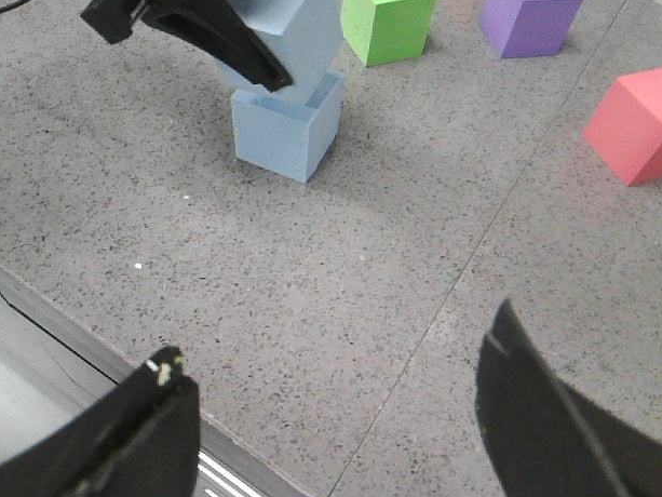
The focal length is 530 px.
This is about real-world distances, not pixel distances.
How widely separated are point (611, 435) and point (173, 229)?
12.86 inches

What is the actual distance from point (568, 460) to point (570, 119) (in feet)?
1.486

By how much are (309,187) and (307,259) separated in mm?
65

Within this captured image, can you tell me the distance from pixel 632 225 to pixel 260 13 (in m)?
0.310

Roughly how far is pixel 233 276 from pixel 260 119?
4.31 inches

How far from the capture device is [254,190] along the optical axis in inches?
15.39

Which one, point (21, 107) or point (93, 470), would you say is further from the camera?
point (21, 107)

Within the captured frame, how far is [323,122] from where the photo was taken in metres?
0.379

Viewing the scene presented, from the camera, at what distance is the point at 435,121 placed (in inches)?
17.81

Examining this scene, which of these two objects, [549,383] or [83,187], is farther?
[83,187]

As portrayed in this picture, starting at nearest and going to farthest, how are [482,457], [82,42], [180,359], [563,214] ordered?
[180,359]
[482,457]
[563,214]
[82,42]

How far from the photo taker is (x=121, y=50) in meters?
0.467

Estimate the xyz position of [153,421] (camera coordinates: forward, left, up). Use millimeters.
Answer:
(93, 31, -30)

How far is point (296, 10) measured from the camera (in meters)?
0.285

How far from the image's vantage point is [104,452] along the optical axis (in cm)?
7.6

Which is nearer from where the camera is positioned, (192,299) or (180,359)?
(180,359)

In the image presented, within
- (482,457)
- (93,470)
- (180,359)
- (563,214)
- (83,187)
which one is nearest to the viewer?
(93,470)

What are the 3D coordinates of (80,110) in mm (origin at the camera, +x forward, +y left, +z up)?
(420, 199, 109)

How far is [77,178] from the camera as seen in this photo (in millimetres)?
382

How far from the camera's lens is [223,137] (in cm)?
41.9

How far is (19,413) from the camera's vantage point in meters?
1.056

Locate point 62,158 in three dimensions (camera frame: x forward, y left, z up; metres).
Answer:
(0.391, 0.199, 0.067)

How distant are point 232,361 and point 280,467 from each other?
6.5cm
